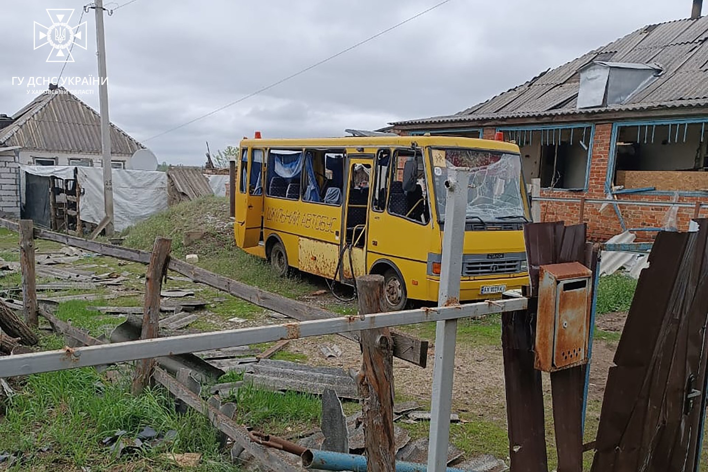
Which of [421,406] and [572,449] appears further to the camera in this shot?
[421,406]

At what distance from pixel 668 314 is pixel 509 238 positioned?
203 inches

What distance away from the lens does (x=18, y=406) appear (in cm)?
429

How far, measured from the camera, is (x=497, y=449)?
4.11 meters

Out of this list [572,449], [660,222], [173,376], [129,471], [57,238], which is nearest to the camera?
[572,449]

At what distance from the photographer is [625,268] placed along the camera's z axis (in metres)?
10.1

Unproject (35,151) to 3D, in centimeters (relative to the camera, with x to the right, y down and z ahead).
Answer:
(-1478, -393, 2531)

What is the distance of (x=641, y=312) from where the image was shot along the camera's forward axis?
7.92ft

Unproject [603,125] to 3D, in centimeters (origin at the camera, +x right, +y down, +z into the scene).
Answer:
(533, -235, 1166)

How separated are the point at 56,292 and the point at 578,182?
1270 centimetres

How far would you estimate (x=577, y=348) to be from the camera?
219 cm

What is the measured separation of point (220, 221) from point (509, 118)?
7600 millimetres

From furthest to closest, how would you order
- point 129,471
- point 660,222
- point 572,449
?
1. point 660,222
2. point 129,471
3. point 572,449

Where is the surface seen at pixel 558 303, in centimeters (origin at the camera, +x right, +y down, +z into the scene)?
(77, 25, 207)

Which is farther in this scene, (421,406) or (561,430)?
(421,406)

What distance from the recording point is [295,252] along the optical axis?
9.71 meters

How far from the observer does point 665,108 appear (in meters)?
10.4

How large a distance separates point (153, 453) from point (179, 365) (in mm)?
1009

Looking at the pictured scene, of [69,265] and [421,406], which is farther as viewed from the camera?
[69,265]

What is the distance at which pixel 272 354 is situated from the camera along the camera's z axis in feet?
20.0

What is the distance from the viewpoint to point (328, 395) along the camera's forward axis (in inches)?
127

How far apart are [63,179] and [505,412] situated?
1716 cm

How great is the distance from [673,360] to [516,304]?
102 centimetres
